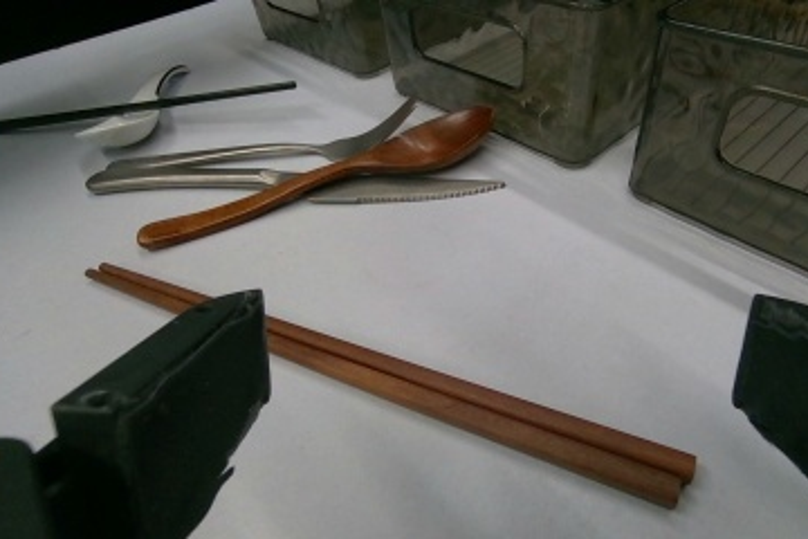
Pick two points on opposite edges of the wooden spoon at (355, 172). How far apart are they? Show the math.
Actual size ≈ 17.6 cm
Endpoints: (152, 248), (491, 123)
Apparent size = √((491 - 152)² + (248 - 123)²) = 361 px
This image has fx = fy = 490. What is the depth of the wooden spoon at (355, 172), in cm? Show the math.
Distance from the camera = focal length × actual size / apparent size = 490 × 17.6 / 361 = 23.9 cm
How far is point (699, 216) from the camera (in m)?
0.202
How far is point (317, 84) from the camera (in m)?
0.342
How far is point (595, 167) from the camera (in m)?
0.240
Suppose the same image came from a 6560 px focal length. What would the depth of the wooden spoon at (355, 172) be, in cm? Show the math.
Distance from the camera = focal length × actual size / apparent size = 6560 × 17.6 / 361 = 319.8 cm
